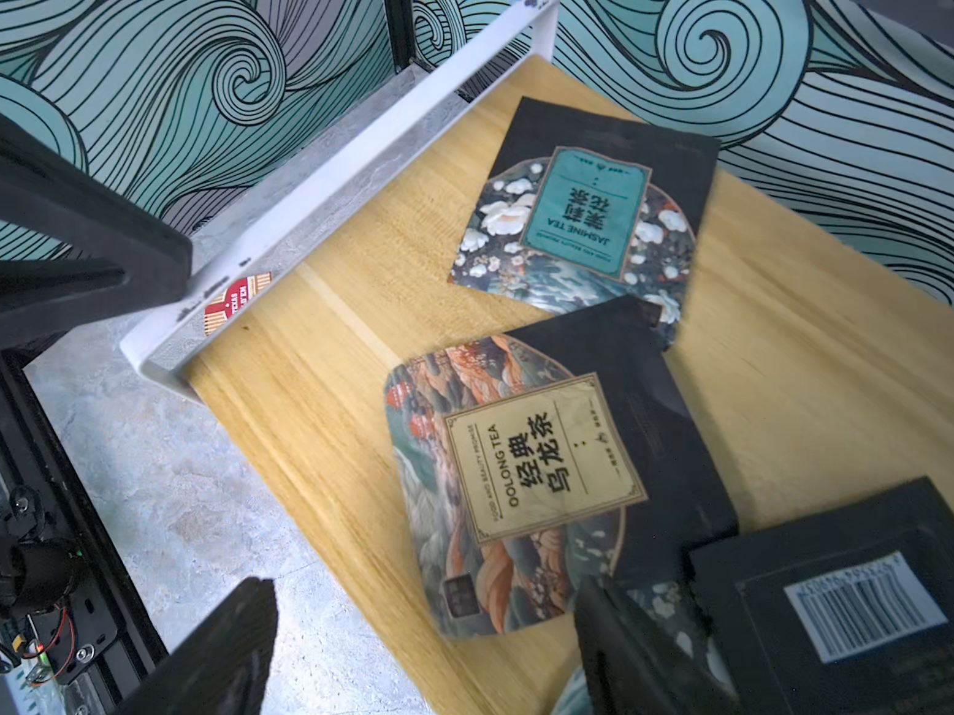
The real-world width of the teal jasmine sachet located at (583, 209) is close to 81 mm.
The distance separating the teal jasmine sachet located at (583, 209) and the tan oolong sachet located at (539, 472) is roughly 94 mm.
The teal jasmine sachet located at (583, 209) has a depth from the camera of 157 mm.
